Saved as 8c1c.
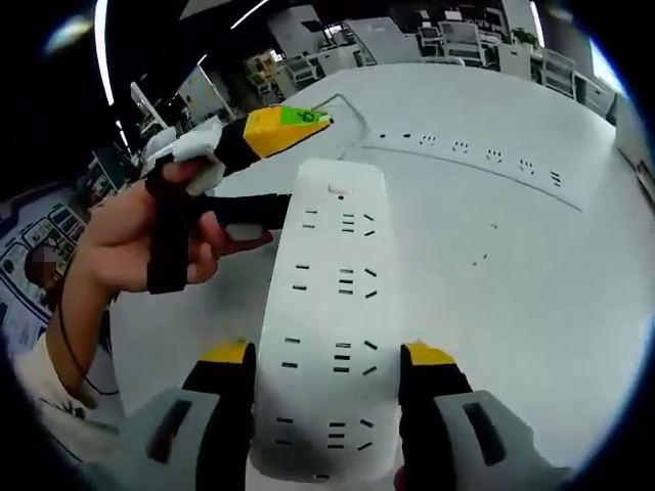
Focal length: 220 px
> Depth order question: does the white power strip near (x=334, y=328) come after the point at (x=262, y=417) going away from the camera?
Yes.
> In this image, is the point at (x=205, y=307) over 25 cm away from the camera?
No.
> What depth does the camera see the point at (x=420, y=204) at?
17.3 cm.
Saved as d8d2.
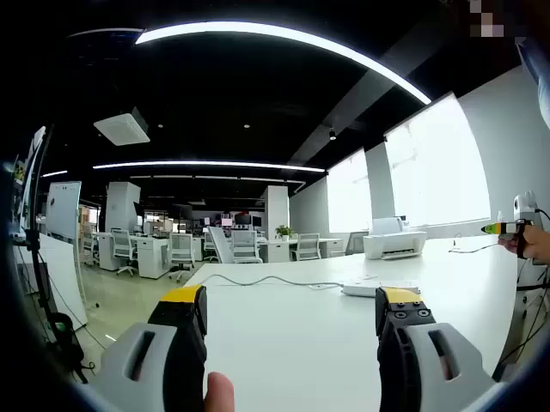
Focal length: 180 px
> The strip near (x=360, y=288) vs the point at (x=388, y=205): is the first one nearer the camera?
Yes.
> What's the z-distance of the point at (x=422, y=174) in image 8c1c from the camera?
19.2 cm.
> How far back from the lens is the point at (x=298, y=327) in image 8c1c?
9.7 cm.
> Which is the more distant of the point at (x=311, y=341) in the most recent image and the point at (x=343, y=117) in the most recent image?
The point at (x=343, y=117) in the most recent image.
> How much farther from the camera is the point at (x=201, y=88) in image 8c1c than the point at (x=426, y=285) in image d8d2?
110.3 cm.
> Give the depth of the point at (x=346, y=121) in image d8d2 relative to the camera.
287.9 cm.
